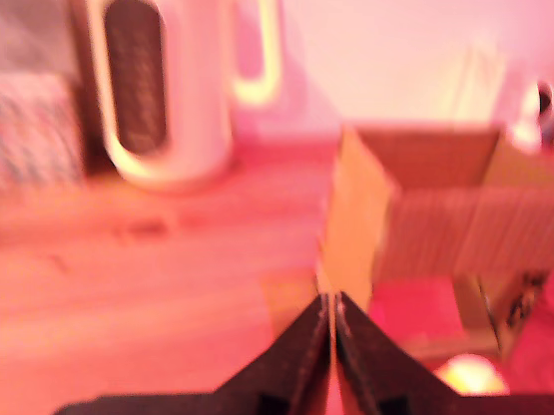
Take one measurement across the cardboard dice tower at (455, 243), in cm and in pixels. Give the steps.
Physical span ≈ 18.3 cm
Edges: (333, 180), (541, 288)
Span in the image = sqrt((541 - 333)^2 + (288 - 180)^2) = 234 px
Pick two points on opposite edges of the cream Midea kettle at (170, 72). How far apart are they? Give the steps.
Physical span ≈ 19.8 cm
Edges: (96, 78), (280, 65)
Span in the image = sqrt((280 - 96)^2 + (78 - 65)^2) = 184 px
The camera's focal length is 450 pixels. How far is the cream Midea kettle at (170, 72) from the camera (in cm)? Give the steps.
Distance from the camera = focal length * physical span / span in the image = 450 * 19.8 / 184 = 48.4 cm
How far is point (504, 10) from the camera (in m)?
0.738
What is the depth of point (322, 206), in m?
0.568
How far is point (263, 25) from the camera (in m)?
0.496
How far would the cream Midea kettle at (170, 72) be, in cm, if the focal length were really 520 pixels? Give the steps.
Distance from the camera = focal length * physical span / span in the image = 520 * 19.8 / 184 = 56.0 cm
